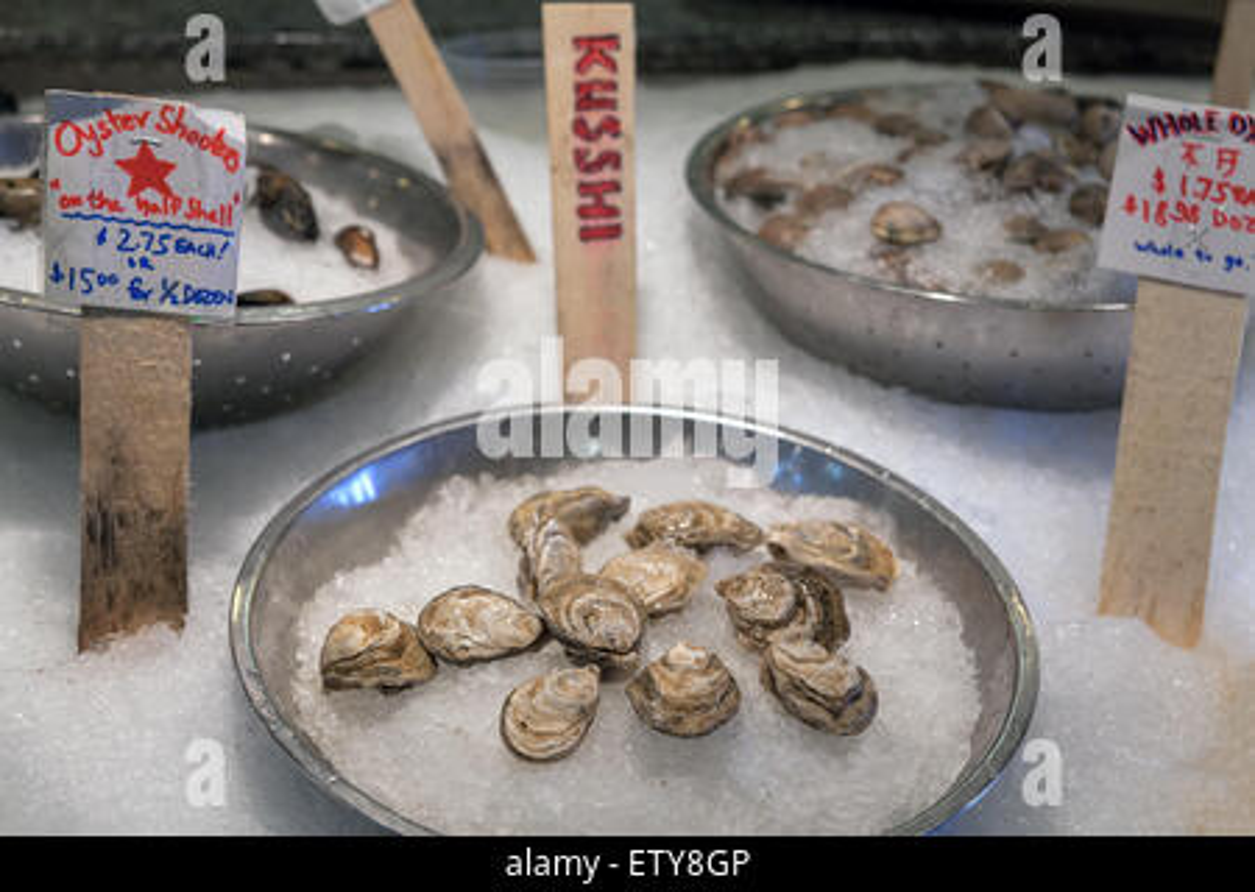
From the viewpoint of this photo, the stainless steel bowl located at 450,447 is 1187 millimetres away.
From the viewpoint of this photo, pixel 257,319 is 1166 millimetres away.
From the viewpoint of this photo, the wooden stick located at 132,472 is 1066 millimetres away.
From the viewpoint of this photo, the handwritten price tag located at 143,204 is 1011 millimetres away.
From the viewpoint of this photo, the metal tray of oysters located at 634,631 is 1032 millimetres away.
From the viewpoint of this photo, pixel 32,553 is 1153 millimetres away.
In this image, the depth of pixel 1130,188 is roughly 1090 millimetres.
